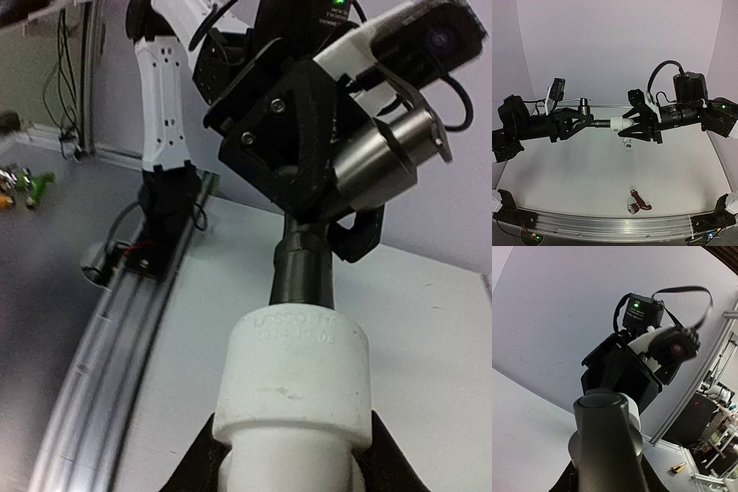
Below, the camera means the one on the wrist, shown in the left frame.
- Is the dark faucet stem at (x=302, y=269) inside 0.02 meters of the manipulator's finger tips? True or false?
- False.
